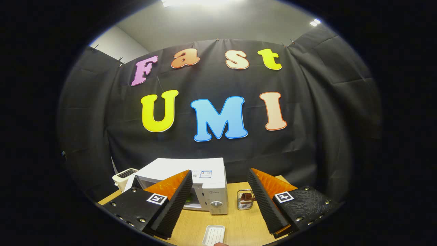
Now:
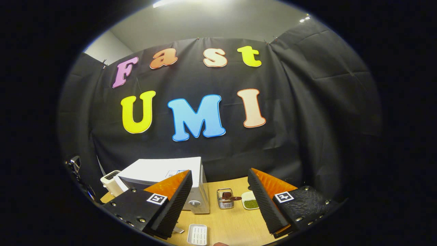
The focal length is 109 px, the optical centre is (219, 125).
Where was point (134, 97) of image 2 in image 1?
[155, 96]
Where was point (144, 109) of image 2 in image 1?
[166, 108]
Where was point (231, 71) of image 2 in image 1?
[253, 74]
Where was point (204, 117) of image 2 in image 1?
[227, 119]
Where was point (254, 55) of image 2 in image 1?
[274, 58]
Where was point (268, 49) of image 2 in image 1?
[287, 52]
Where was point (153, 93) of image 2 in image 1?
[175, 92]
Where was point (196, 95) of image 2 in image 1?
[219, 96]
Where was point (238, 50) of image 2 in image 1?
[258, 52]
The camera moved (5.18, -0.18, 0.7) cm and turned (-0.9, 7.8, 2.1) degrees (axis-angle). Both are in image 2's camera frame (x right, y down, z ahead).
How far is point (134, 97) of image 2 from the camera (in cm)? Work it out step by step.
Same point in image 1: (155, 96)
Lens distortion: too large to triangulate
Estimated depth ≈ 56.7 cm
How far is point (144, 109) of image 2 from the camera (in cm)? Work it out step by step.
Same point in image 1: (166, 108)
Lens distortion: too large to triangulate
Estimated depth ≈ 58.8 cm
